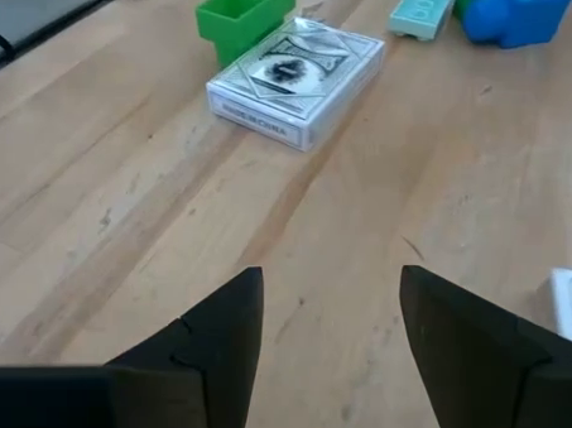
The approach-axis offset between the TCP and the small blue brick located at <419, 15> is 21.0 centimetres.
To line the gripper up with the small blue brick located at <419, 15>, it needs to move 7.6 centimetres right.
